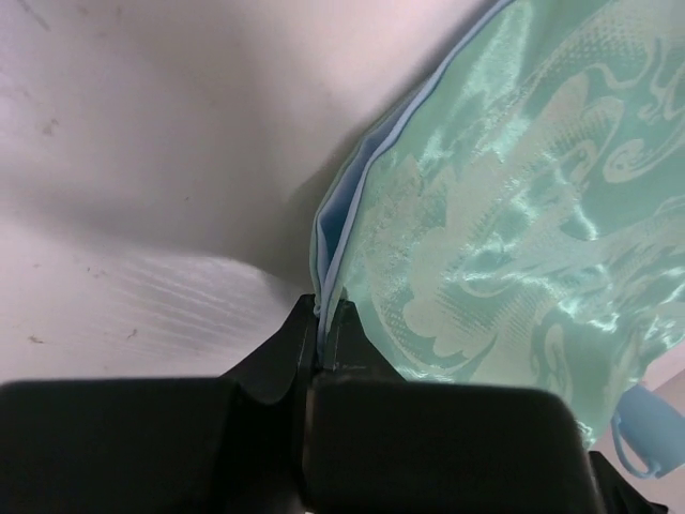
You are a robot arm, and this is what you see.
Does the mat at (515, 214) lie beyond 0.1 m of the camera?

yes

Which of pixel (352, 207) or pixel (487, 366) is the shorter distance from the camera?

pixel (352, 207)

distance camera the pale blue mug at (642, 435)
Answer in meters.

0.559

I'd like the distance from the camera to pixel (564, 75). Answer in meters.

0.140

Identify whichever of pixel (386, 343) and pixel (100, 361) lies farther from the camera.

pixel (386, 343)

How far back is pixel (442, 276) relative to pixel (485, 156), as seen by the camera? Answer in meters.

0.037

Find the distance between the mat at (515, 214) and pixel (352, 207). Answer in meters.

0.086

